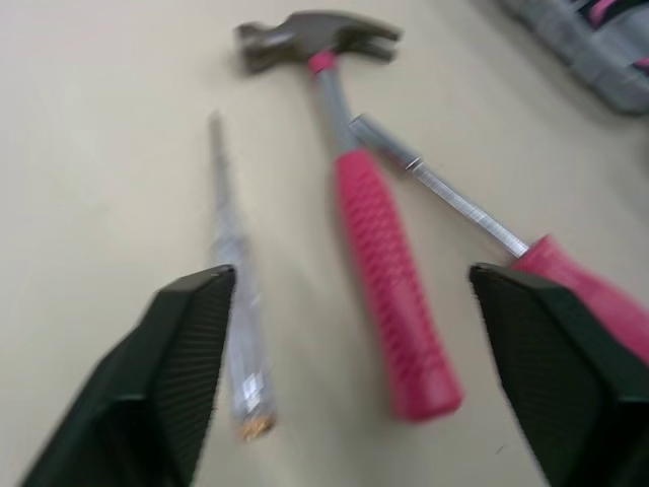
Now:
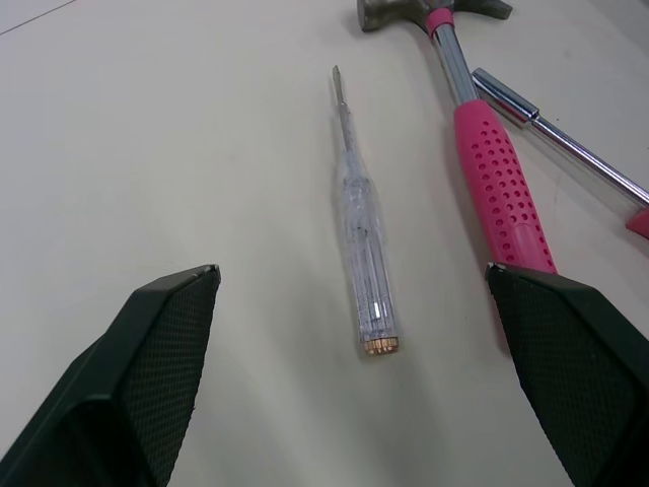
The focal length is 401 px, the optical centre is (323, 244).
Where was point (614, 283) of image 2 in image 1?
hidden
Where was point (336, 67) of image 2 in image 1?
[214, 114]
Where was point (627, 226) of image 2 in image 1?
hidden
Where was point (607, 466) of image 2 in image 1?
on the gripper
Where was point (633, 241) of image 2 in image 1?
hidden
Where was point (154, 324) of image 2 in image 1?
on the gripper
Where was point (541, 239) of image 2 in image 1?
[419, 298]
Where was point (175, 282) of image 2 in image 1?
on the gripper
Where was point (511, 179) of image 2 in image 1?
[389, 234]
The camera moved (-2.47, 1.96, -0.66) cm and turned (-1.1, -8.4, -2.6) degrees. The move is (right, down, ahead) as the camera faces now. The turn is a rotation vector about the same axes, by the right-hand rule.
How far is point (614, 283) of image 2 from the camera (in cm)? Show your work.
Same point in image 1: hidden, so can't triangulate
Depth ≈ 14.8 cm
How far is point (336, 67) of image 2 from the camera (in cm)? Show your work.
Same point in image 1: (214, 114)
Lens distortion: small
Without the rotation = (214, 114) rotated by (1.1, 8.4, 2.6) degrees = (281, 106)
Parallax in x = 281 − 336 = -55 px
Pixels from centre = 281 − 323 = -42 px
Depth = (focal length × move right − pixels from centre × move ahead) / parallax = (401 × (-2.47) − (-42) × (-0.66)) / (-55) = (-990.47 − 27.72) / (-55) = -1018.19 / (-55) = 18.5 cm
